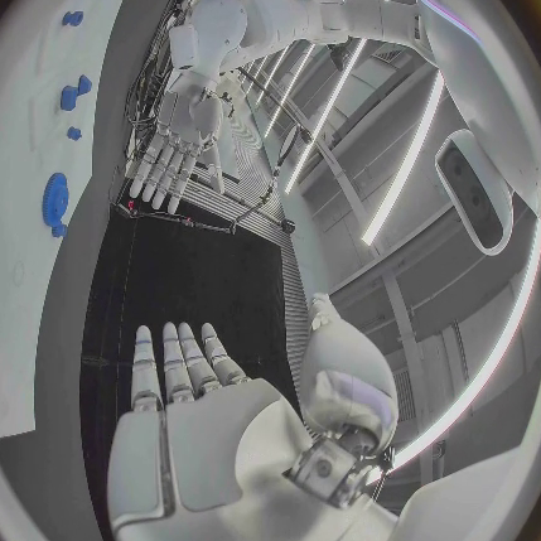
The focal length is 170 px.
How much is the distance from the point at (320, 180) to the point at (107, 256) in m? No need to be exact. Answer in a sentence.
From the point at (320, 180) to the point at (107, 256) it is 3.4 m.
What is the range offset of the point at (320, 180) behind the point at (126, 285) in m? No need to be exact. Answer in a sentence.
The point at (320, 180) sits deeper in the scene than the point at (126, 285), by 2.5 m.
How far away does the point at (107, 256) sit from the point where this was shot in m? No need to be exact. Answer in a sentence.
In camera coordinates, the point at (107, 256) has a depth of 0.6 m.
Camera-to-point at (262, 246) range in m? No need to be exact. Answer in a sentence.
In camera coordinates, the point at (262, 246) has a depth of 1.4 m.
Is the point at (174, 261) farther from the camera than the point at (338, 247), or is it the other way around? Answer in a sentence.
Of the point at (174, 261) and the point at (338, 247), the one sitting further away is the point at (338, 247).
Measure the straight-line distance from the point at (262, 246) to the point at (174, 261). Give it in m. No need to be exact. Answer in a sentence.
Taking depth into account, the point at (262, 246) and the point at (174, 261) are 0.7 m apart.
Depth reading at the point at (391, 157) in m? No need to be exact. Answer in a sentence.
In camera coordinates, the point at (391, 157) has a depth of 2.1 m.
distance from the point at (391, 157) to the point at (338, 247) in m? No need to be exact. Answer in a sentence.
In the real scene, the point at (391, 157) and the point at (338, 247) are separated by 1.5 m, point to point.
